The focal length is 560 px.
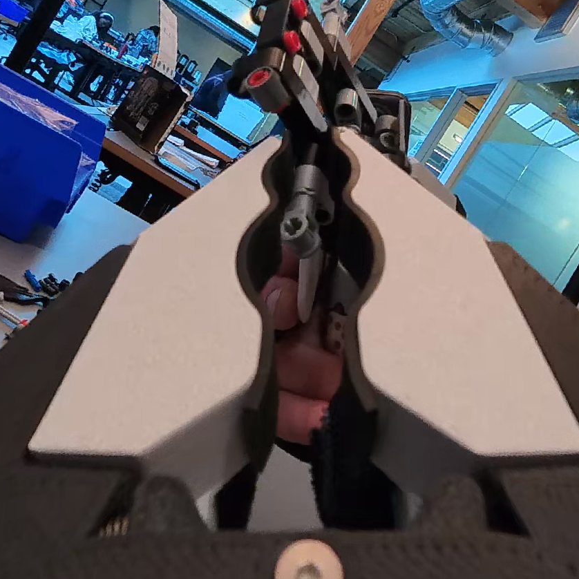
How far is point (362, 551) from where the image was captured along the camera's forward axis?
56 mm

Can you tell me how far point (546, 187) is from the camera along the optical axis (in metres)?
4.333

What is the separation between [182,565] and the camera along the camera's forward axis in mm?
56

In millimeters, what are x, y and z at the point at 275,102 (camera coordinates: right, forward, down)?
(-3, 120, -43)

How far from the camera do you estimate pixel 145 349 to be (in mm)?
79

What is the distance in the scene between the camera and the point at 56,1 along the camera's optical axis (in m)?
1.444

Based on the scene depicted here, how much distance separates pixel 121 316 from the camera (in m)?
0.083

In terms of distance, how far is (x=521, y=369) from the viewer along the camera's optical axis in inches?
2.93

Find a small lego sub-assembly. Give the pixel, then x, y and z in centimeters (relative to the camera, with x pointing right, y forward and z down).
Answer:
(295,61), at (0.2, 12.2, -5.4)

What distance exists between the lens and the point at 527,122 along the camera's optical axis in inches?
171.88

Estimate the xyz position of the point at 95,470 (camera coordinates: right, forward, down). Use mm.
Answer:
(-21, 68, 19)
